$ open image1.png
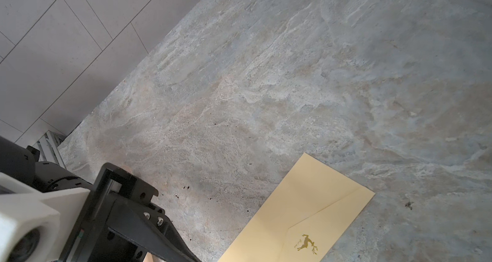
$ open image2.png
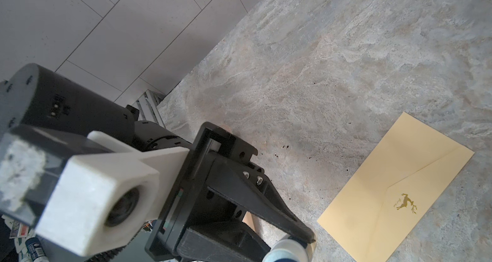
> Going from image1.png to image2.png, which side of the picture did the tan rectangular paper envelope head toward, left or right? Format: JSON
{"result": "right"}
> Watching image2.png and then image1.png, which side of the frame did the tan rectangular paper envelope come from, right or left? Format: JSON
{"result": "right"}
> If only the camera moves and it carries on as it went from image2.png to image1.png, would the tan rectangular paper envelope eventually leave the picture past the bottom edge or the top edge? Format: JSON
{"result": "the bottom edge"}
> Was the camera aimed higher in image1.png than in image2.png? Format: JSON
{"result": "yes"}
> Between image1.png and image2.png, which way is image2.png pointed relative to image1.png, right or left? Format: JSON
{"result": "left"}
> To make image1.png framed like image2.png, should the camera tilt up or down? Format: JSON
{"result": "down"}
